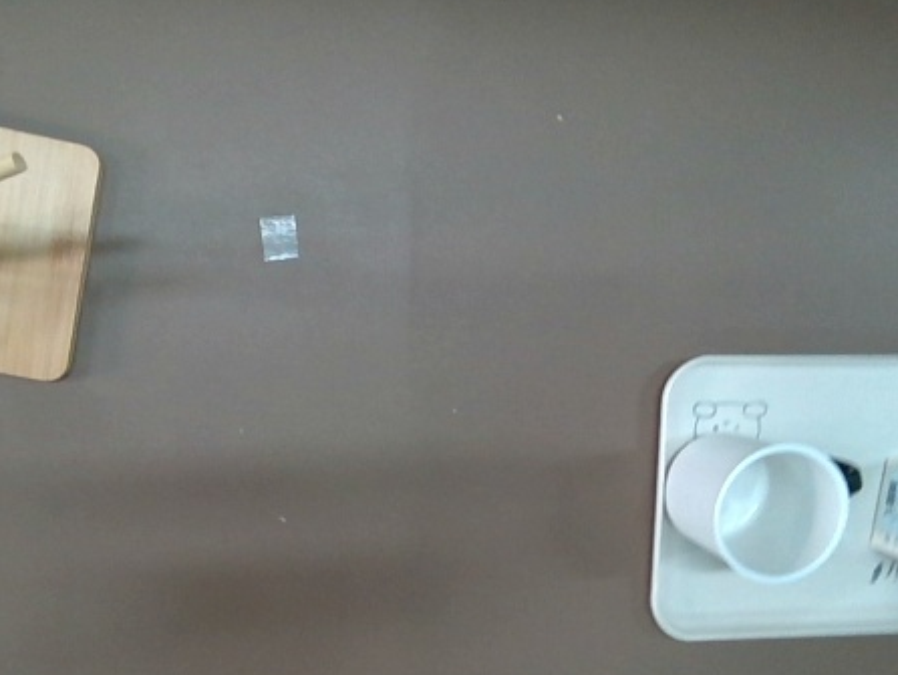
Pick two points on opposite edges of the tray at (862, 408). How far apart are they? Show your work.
Actual span ≈ 22.2 cm
Edges: (821, 358), (823, 636)
Span in pixels = √((823 − 821)² + (636 − 358)²) = 278 px
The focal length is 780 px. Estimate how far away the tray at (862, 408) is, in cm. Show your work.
Distance from the camera = focal length × actual span / span in pixels = 780 × 22.2 / 278 = 62.3 cm
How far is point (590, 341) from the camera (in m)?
0.575
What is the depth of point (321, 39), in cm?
53.0
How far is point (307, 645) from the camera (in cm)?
58.0
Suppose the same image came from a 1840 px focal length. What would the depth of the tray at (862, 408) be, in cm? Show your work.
Distance from the camera = focal length × actual span / span in pixels = 1840 × 22.2 / 278 = 146.9 cm
